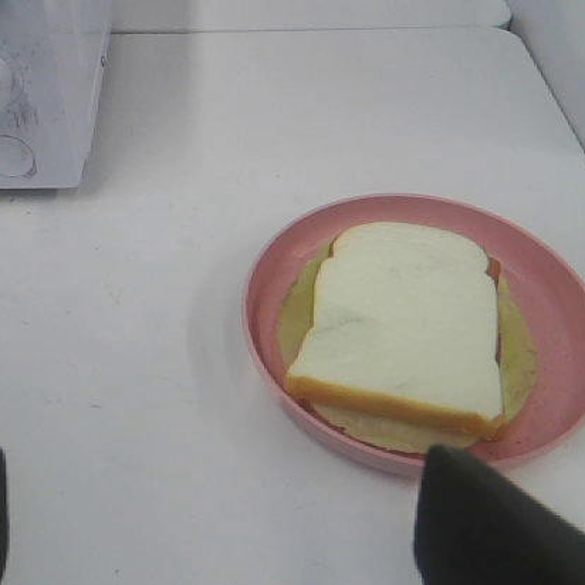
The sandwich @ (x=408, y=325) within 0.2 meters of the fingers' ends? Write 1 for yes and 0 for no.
0

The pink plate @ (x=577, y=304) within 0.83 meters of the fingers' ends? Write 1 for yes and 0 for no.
1

